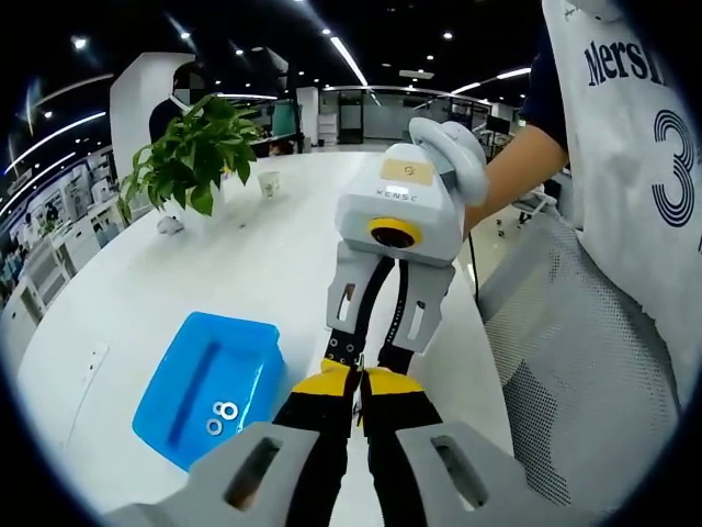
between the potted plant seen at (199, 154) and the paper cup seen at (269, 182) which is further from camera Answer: paper cup
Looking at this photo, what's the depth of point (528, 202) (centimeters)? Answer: 169.4
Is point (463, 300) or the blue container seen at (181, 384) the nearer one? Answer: blue container seen at (181, 384)
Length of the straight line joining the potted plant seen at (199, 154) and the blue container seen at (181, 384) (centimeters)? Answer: 43.1
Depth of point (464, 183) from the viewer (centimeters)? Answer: 10.7
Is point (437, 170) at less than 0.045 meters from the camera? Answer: No
